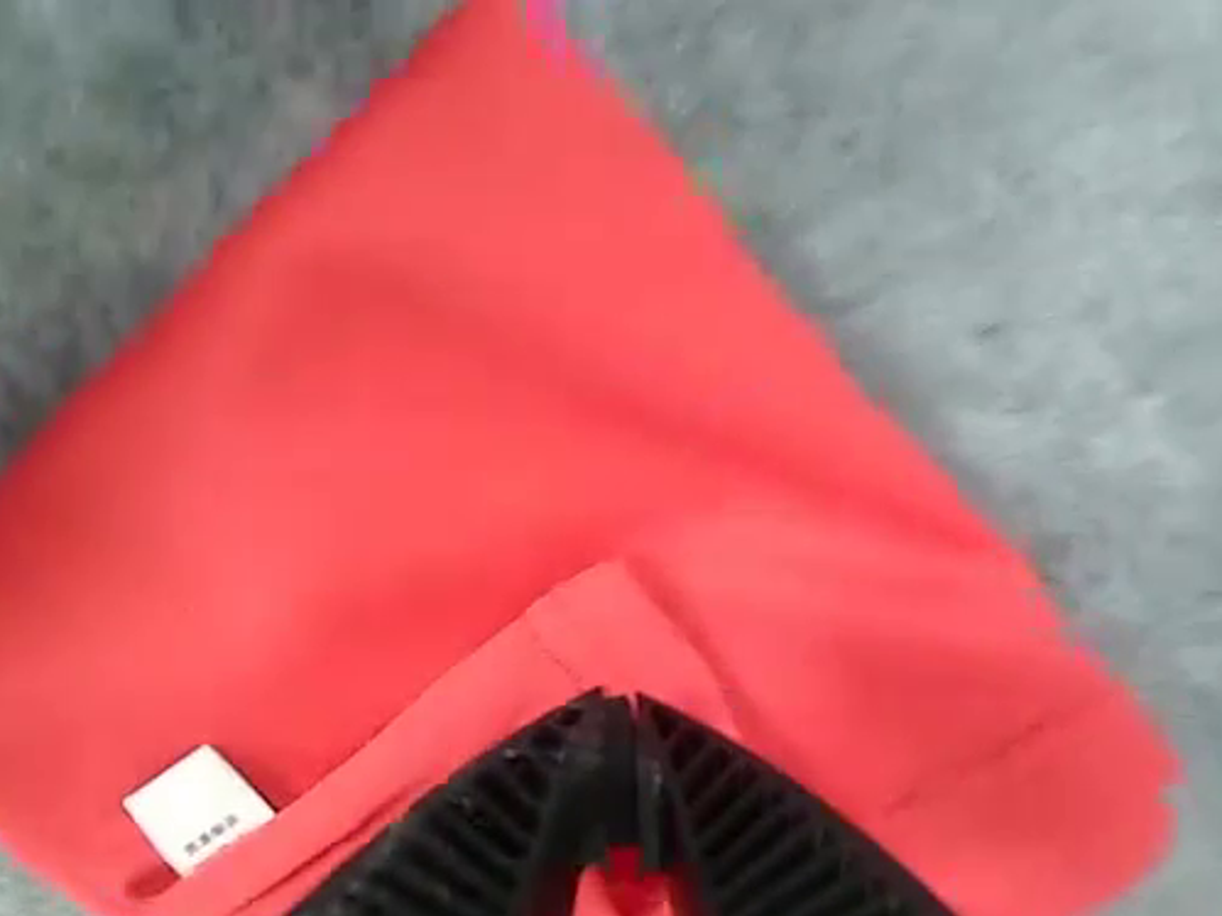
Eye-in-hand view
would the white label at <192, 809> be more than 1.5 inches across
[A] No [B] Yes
[A] No
